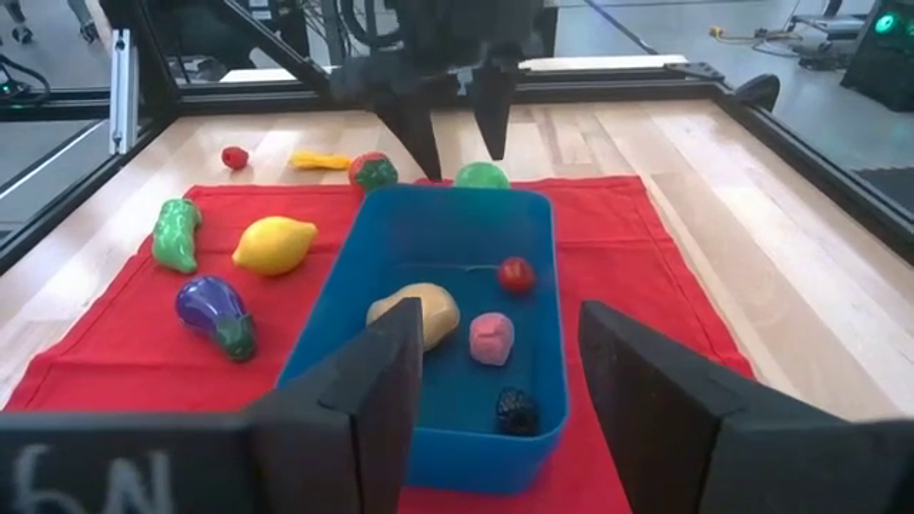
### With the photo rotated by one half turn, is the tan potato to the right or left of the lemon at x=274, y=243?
Left

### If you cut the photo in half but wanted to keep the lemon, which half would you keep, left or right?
Left

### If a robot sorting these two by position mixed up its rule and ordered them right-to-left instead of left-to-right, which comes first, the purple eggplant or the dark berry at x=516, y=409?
The dark berry

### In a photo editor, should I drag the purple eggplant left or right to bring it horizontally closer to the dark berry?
Right

